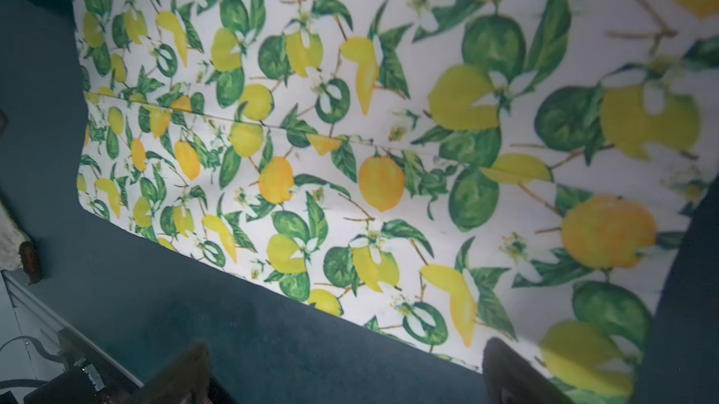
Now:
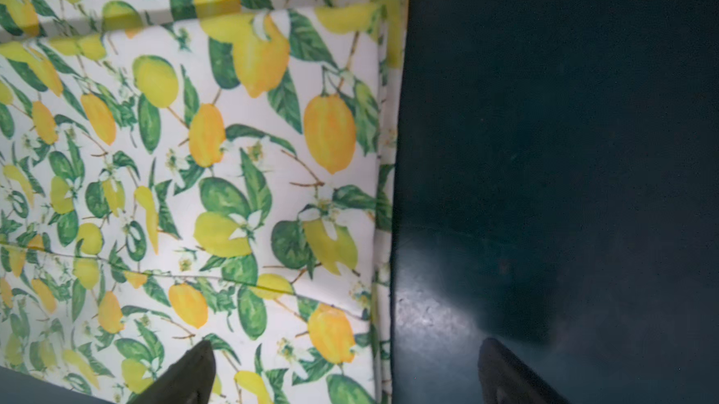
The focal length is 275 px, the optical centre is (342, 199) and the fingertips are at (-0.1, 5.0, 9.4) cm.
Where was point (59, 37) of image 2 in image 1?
out of view
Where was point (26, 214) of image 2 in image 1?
[173, 73]
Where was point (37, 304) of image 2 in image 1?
[174, 170]
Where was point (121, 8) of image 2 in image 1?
out of view
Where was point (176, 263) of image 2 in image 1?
[386, 129]
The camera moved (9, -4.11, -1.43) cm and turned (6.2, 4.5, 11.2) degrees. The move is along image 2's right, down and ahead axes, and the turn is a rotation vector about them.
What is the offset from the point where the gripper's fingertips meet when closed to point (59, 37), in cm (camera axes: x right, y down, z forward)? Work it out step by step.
In image 1: out of view, so can't triangulate
Estimated depth ≈ 13.4 cm
Right of the camera ≈ -13.8 cm
Down from the camera ≈ -7.4 cm
From the fingertips = (right, down, depth) - fingertips = (-13.8, -7.4, 13.4) - (-0.1, 5.0, 9.4) = (-13.7, -12.4, 4.0) cm
Between the fingers? no
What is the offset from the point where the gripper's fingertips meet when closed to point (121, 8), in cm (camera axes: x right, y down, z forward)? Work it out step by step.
In image 1: out of view, so can't triangulate
Estimated depth ≈ 12.8 cm
Right of the camera ≈ -10.3 cm
Down from the camera ≈ -8.3 cm
From the fingertips = (right, down, depth) - fingertips = (-10.3, -8.3, 12.8) - (-0.1, 5.0, 9.4) = (-10.2, -13.3, 3.4) cm
Between the fingers? no
